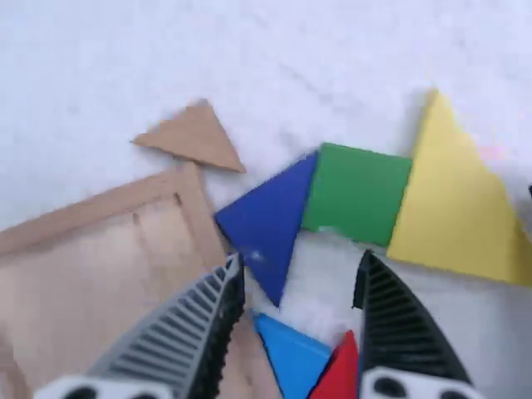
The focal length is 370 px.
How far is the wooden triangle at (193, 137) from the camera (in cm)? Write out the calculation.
True span ≈ 2.8 cm
Edge pixels: (187, 160), (204, 101)
Span in pixels = √((204 - 187)² + (160 - 101)²) = 61 px
Depth = focal length · true span / span in pixels = 370 · 2.8 / 61 = 17.0 cm
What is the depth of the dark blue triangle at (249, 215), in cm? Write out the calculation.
True span ≈ 3.6 cm
Edge pixels: (222, 208), (299, 229)
Span in pixels = √((299 - 222)² + (229 - 208)²) = 80 px
Depth = focal length · true span / span in pixels = 370 · 3.6 / 80 = 16.6 cm
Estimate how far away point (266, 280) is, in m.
0.17
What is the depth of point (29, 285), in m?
0.19
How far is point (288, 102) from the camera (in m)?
0.17
